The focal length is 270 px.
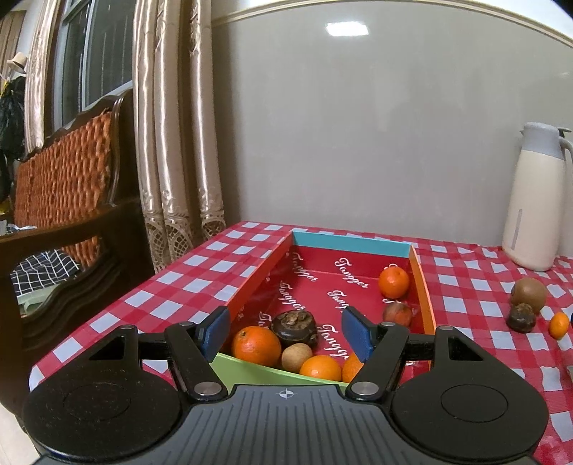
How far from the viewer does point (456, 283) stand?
0.330m

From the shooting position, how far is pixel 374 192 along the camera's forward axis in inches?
21.22

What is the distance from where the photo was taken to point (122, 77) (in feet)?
3.161

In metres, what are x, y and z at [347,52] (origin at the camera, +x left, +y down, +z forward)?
(-0.127, -0.408, 0.443)

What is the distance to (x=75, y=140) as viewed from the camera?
659mm

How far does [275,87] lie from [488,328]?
600 millimetres

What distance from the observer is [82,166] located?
0.633m

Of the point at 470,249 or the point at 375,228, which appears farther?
the point at 375,228

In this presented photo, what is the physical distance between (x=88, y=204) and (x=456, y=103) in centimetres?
95.9

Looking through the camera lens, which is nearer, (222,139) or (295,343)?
(295,343)

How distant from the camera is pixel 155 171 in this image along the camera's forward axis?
54.0cm

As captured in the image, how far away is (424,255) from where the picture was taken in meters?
0.420

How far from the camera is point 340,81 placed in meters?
0.476

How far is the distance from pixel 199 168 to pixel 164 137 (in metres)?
0.112

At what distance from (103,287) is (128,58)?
1.141 metres

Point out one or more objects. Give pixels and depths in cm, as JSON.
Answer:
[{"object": "dark mangosteen", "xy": [294, 327], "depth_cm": 23.0}, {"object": "red box", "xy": [423, 286], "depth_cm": 23.1}, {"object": "wooden chair", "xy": [64, 186], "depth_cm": 69.8}, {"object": "small tan fruit", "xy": [296, 357], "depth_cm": 19.7}]

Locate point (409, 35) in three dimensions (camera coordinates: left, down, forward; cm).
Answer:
(-25.1, -43.4, 37.8)
